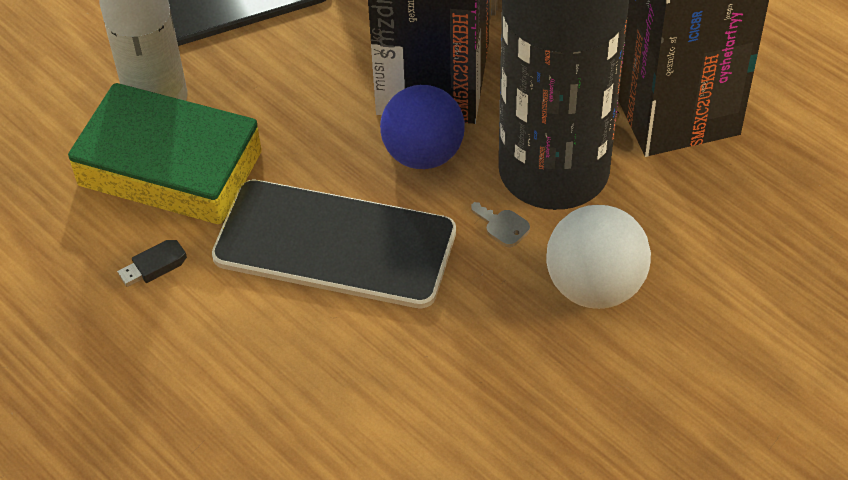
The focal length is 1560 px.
(1) For this image, determine the depth of the sponge located at (166,152).
A: 1872 mm B: 1037 mm
Solution: B
(2) what's the real distance the sponge located at (166,152) to the key located at (503,225)
A: 228 mm B: 930 mm C: 461 mm D: 113 mm
Solution: A
(3) Estimate the distance between the camera and pixel (639,182).
A: 2063 mm B: 4037 mm C: 1054 mm
Solution: C
(4) From this vantage point, how far off is the plug located at (153,262)?
A: 363 mm B: 1013 mm C: 606 mm
Solution: B
(5) What is the distance between the camera and pixel (266,194)?
A: 236 mm B: 2199 mm C: 497 mm D: 1045 mm
Solution: D
(6) Work out how far the phone located at (335,243) is from the camera's viewpoint.
A: 1019 mm B: 3778 mm C: 1962 mm D: 529 mm
Solution: A
